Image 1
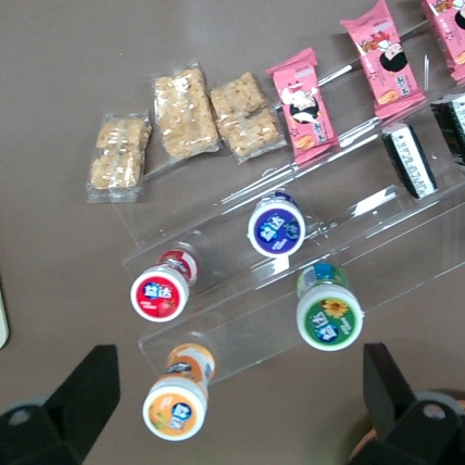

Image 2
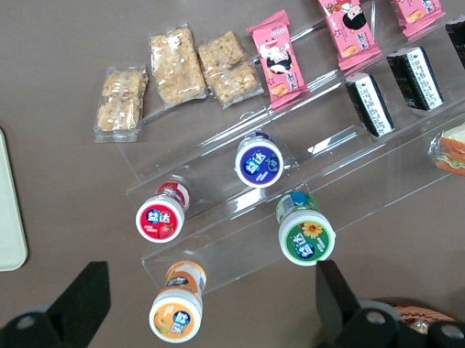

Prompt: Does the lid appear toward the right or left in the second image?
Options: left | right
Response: right

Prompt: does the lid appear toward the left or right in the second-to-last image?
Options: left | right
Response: right

